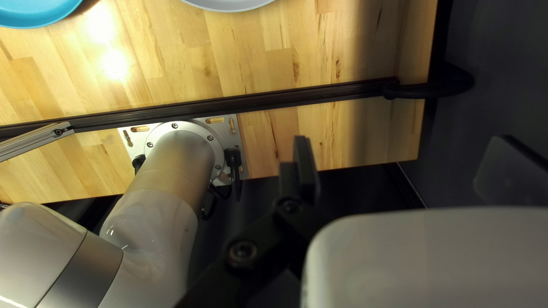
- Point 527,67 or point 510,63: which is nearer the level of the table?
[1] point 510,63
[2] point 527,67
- 1
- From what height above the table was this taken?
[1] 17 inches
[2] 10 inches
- 1
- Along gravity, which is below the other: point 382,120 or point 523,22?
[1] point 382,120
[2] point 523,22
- 1
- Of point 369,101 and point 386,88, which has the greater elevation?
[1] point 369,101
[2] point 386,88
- 2
